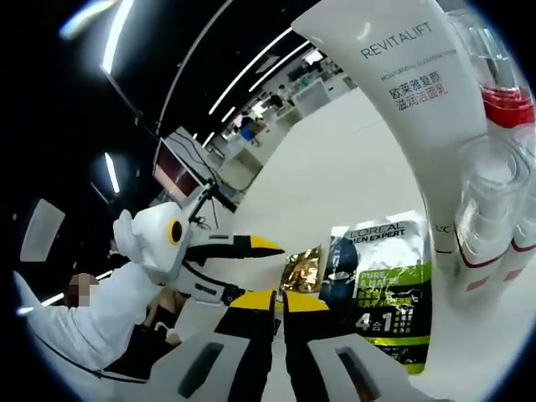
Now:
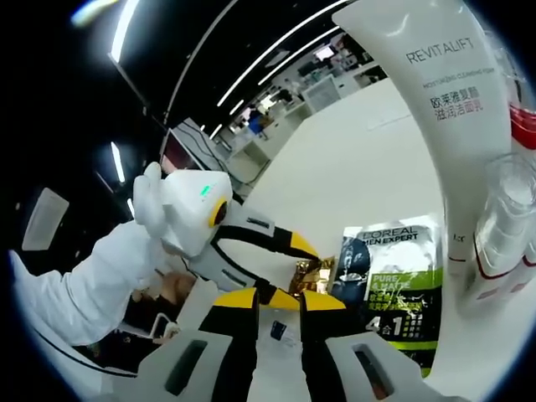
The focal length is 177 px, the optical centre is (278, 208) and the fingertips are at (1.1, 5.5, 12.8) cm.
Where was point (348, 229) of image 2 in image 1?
[336, 228]
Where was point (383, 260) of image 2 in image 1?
[370, 258]
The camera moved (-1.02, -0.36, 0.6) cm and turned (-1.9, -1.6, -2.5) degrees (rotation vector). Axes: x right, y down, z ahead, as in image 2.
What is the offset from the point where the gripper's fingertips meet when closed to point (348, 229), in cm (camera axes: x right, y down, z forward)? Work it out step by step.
Match in image 1: (336, 228)
Lens distortion: small
Without the rotation = (336, 228) rotated by (1.9, 1.6, 2.5) degrees = (341, 225)
Parallax in x = 341 − 348 = -7 px, too small to triangulate
Depth by eye ≈ 20.9 cm
Right of the camera ≈ 8.8 cm
Down from the camera ≈ 2.6 cm
From the fingertips = (right, down, depth) − fingertips = (8.8, 2.6, 20.9) − (1.1, 5.5, 12.8) = (7.7, -2.9, 8.1) cm
If I closed now, would that point be between the fingertips? no
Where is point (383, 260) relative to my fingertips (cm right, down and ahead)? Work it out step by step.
Match in image 1: (370, 258)
Lens distortion: too large to triangulate
Depth by eye ≈ 15.0 cm
Right of the camera ≈ 10.5 cm
Down from the camera ≈ 5.3 cm
From the fingertips = (right, down, depth) − fingertips = (10.5, 5.3, 15.0) − (1.1, 5.5, 12.8) = (9.4, -0.2, 2.2) cm
If I closed now, would that point be between the fingertips? no
